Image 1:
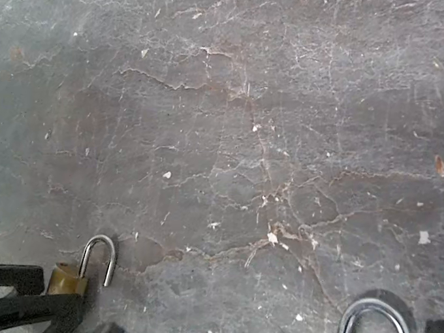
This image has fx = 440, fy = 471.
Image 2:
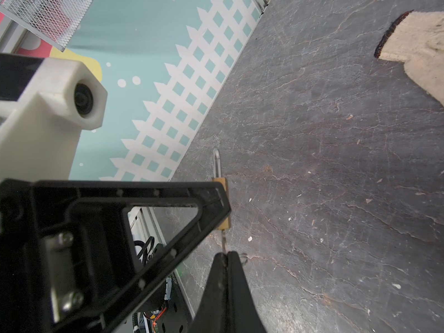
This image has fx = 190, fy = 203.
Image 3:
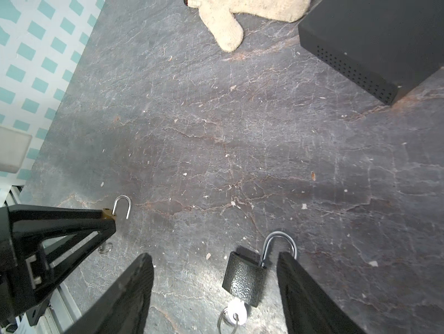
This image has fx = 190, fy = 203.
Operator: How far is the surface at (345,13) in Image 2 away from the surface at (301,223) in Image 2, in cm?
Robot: 36.4 centimetres.
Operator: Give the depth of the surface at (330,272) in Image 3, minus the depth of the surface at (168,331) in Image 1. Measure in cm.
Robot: -8.2 centimetres.
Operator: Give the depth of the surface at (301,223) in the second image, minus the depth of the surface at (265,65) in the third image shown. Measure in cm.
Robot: 4.4 centimetres.
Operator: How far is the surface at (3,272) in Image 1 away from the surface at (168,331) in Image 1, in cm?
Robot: 10.0 centimetres.
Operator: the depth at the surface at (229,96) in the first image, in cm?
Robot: 22.3 centimetres.
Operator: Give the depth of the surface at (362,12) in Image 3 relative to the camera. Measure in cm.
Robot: 14.6 centimetres.
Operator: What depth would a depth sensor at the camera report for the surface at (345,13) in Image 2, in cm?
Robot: 32.6 centimetres.
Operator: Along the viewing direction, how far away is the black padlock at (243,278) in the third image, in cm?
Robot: 15.7 centimetres.
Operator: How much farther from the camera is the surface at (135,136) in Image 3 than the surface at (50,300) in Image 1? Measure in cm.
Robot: 5.3 centimetres.
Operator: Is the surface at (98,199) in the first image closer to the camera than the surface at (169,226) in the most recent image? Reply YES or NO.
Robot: NO.
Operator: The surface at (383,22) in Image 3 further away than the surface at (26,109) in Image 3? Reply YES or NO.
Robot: NO.
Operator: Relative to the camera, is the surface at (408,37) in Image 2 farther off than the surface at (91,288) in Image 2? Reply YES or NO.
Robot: YES.
